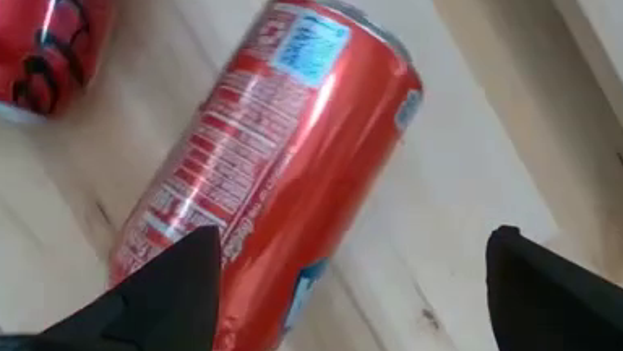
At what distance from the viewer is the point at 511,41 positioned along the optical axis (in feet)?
0.763

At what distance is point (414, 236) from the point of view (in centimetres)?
22.4

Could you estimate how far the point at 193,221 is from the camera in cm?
14.7

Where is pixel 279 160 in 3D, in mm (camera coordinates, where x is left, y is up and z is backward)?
(9, 4, -148)

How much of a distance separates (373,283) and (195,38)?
0.407 feet

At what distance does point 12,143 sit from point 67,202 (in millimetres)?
30

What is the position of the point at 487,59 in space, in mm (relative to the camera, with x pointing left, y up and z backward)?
(-78, 51, -231)

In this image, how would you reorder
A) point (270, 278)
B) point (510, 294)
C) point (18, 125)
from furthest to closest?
point (18, 125)
point (270, 278)
point (510, 294)

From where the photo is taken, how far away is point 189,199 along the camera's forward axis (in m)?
0.149

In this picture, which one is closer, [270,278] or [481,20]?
[270,278]

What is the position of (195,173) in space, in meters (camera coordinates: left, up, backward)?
(0.033, 0.001, -0.151)

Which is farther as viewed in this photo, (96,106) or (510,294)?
(96,106)

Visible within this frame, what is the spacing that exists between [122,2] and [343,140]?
11.7 centimetres

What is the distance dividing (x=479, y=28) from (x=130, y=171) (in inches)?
6.30

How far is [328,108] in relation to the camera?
0.490ft

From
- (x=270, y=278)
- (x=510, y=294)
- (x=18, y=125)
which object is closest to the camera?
(x=510, y=294)

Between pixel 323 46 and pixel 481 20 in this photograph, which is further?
pixel 481 20

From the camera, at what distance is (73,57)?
154 millimetres

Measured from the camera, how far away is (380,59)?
152 mm

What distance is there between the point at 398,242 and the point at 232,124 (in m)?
0.102

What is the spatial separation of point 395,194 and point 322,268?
0.241ft

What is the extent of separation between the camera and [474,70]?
0.753ft

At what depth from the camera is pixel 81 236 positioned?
202mm
